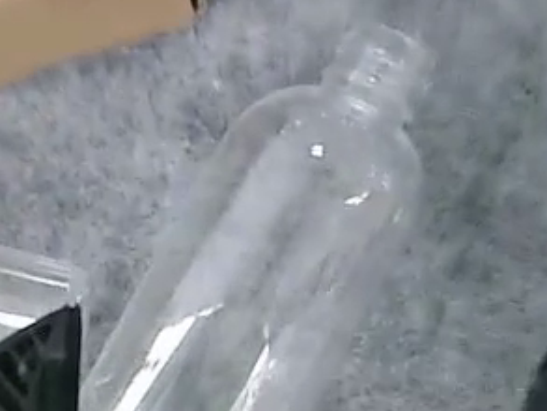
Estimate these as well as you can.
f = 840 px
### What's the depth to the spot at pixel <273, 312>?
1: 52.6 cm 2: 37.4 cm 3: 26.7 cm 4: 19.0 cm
4

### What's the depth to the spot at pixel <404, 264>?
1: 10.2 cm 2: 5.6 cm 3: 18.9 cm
3

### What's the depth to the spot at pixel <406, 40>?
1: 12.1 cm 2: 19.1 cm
2

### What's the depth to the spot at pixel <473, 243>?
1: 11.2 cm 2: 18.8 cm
2

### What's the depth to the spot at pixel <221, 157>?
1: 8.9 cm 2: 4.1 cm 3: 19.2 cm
3

